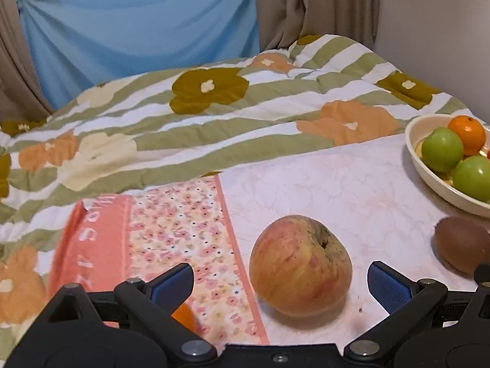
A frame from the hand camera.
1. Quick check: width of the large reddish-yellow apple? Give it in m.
0.069
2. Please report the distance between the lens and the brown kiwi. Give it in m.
0.211
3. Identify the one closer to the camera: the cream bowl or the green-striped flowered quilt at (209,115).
cream bowl
